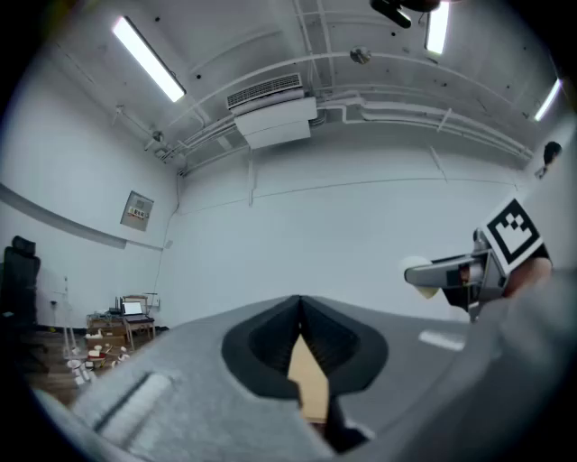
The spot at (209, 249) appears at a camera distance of 1.53 m.
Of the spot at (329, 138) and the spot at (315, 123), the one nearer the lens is the spot at (315, 123).
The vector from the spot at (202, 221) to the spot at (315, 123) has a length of 1.88 m.
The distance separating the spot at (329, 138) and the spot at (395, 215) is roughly 1.26 m.
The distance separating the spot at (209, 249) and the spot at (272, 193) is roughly 1.04 m.
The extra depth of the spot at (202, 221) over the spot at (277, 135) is 0.29 m.
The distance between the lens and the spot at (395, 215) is 1.14 m.
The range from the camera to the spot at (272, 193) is 1.53 m.
